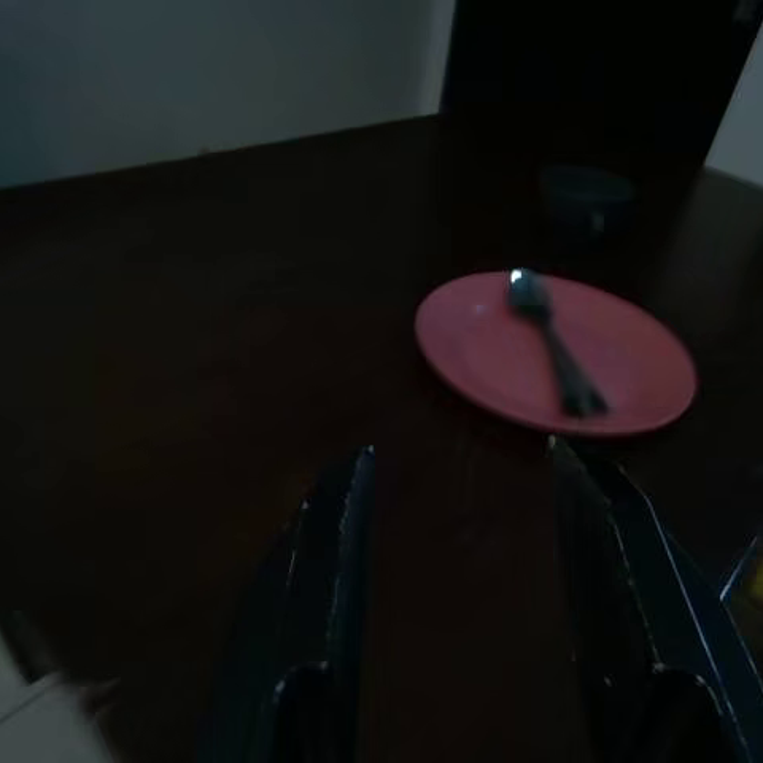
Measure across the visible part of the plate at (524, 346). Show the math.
Real span ≈ 20.9 cm
Edge pixels: (417, 317), (693, 392)
Span in the image = √((693 - 417)² + (392 - 317)²) = 286 px
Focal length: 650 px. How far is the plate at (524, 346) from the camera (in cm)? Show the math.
Distance = focal length · real span / span in the image = 650 · 20.9 / 286 = 47.5 cm
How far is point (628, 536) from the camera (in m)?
0.080
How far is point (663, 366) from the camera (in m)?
0.500
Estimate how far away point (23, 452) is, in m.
0.368
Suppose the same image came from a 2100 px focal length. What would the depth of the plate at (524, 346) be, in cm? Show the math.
Distance = focal length · real span / span in the image = 2100 · 20.9 / 286 = 153.5 cm
